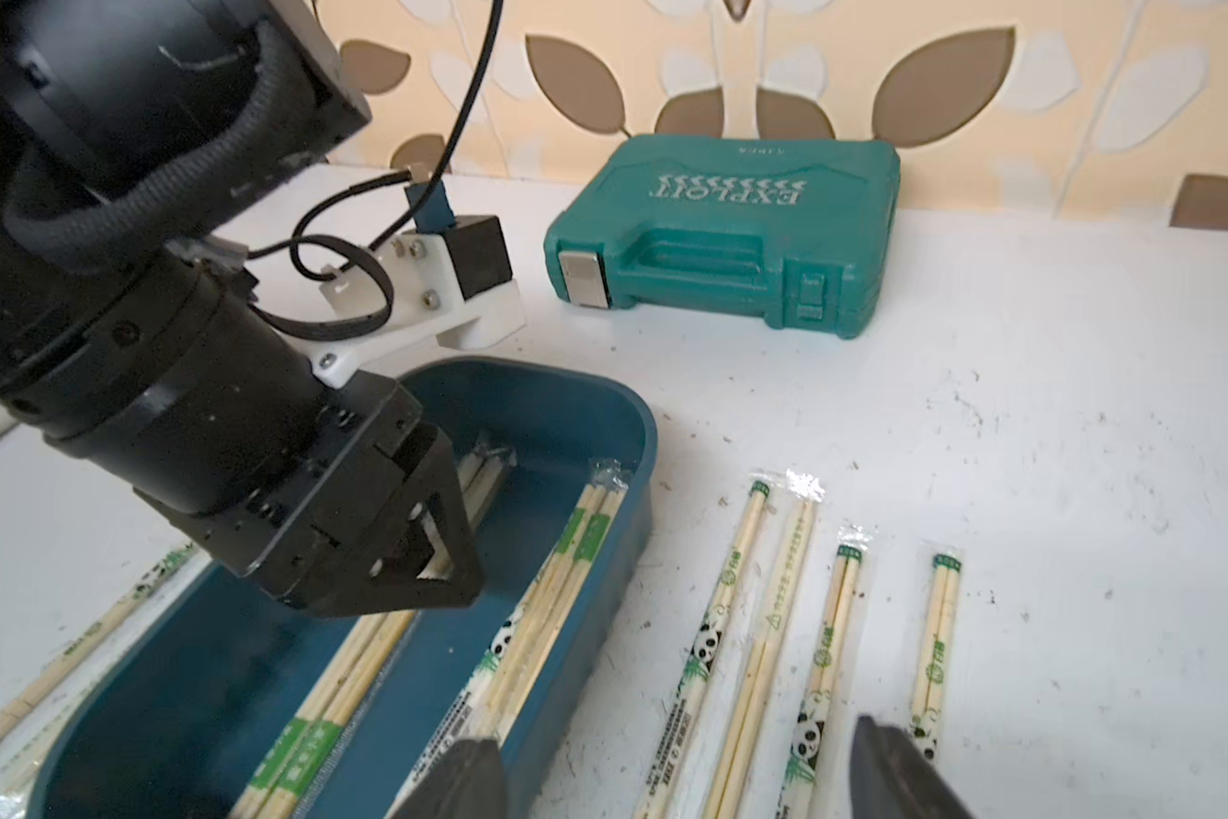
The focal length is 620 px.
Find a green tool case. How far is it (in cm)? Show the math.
Position in the image: (709, 224)
Edge pixels: (571, 204), (887, 243)
Apparent size = sqrt((887 - 571)^2 + (243 - 204)^2) = 318 px
Actual size: about 24.0 cm
Depth = focal length * actual size / apparent size = 620 * 24.0 / 318 = 46.8 cm
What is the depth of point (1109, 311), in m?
0.414
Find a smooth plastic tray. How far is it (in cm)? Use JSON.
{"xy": [157, 753], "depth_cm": 25.0}
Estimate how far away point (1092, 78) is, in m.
0.455
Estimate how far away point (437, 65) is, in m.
0.660
